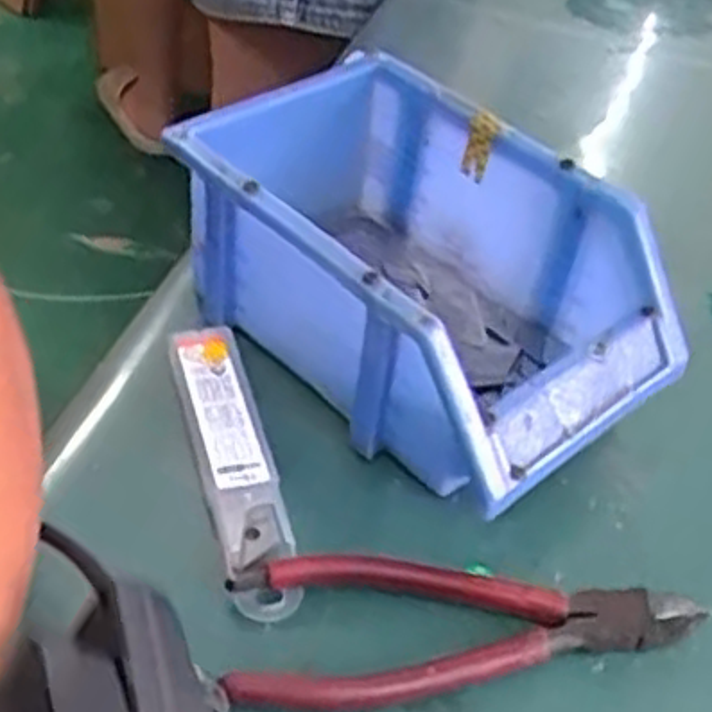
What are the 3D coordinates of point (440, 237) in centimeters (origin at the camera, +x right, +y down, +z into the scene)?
(3.8, -5.3, 48.4)

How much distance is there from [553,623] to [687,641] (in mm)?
45

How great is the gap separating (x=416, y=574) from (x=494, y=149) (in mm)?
180

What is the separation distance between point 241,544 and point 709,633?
6.21 inches

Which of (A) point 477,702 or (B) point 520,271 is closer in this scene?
(A) point 477,702

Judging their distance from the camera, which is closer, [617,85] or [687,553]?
[687,553]

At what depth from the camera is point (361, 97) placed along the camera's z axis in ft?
1.565

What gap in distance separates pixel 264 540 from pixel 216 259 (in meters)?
0.122

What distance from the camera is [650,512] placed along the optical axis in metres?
0.389

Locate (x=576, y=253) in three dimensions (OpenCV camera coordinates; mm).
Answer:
(88, -40, 428)

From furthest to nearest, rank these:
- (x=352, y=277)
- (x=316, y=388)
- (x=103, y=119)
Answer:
(x=103, y=119) → (x=316, y=388) → (x=352, y=277)

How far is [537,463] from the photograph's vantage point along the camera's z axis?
361 mm

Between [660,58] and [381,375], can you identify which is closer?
[381,375]

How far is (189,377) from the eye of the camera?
1.329 ft

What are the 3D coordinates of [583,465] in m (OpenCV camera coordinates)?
(0.084, 0.040, 0.393)

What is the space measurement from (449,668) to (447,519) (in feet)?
0.222

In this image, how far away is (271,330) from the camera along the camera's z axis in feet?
1.402

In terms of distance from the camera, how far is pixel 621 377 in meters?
0.388

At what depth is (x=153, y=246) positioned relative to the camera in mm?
1655

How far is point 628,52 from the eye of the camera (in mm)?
667

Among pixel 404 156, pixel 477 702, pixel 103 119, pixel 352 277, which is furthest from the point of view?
pixel 103 119

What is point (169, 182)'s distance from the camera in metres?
1.646

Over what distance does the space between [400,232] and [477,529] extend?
0.569 ft
